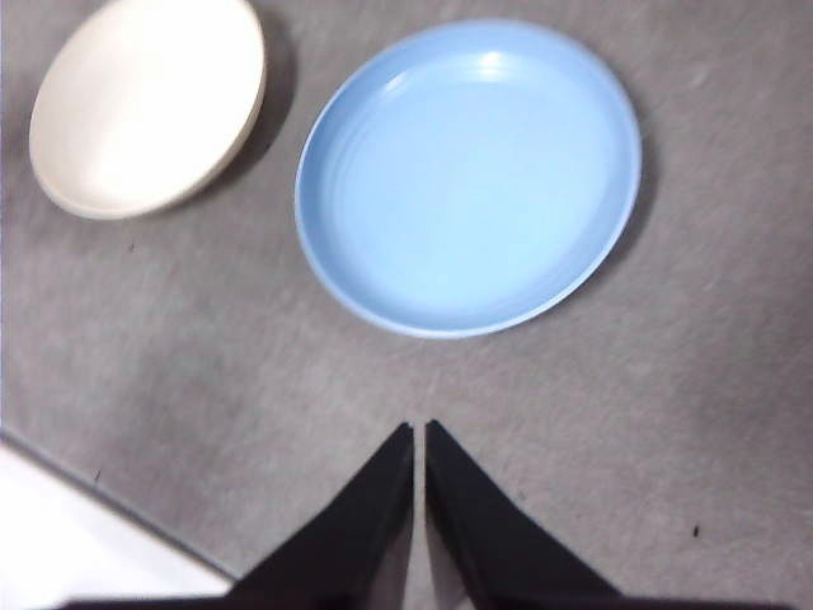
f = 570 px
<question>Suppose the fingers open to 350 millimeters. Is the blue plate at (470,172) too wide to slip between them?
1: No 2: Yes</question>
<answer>1: No</answer>
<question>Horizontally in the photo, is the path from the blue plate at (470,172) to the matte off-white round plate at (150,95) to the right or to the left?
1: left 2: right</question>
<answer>1: left</answer>
